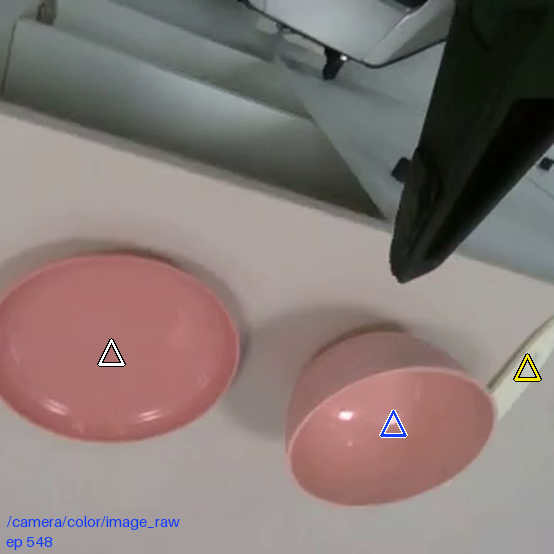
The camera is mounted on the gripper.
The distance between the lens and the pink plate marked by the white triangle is thirty-nine centimetres.
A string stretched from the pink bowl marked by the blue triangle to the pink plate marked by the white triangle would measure twenty-two centimetres.
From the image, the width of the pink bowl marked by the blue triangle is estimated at fifteen centimetres.
